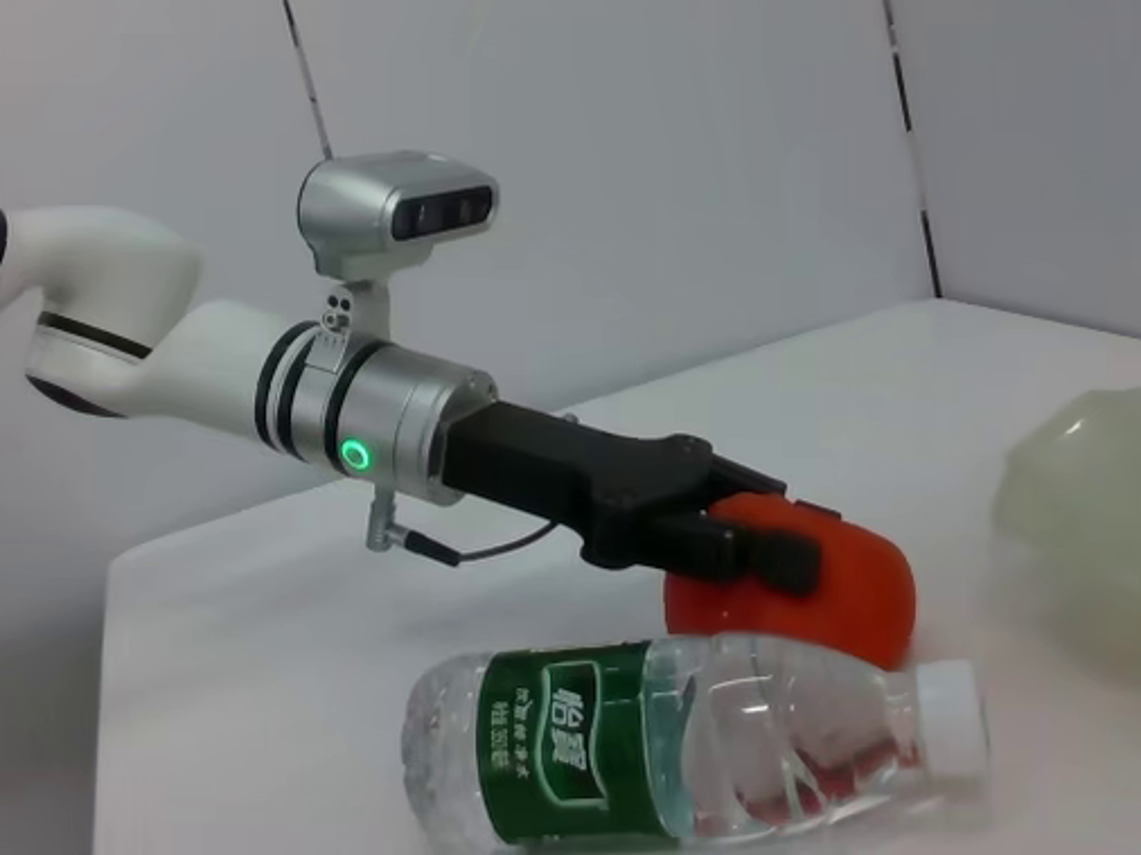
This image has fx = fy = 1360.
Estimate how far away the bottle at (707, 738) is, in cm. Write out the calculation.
Physical size: about 17.4 cm
Opposite edges: (405, 761), (980, 718)
Size in pixels = sqrt((980 - 405)^2 + (761 - 718)^2) = 577 px
Depth = focal length * physical size / size in pixels = 1360 * 17.4 / 577 = 41.0 cm
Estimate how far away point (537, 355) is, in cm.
93.3
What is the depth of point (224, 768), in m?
0.539
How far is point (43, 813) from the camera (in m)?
0.872
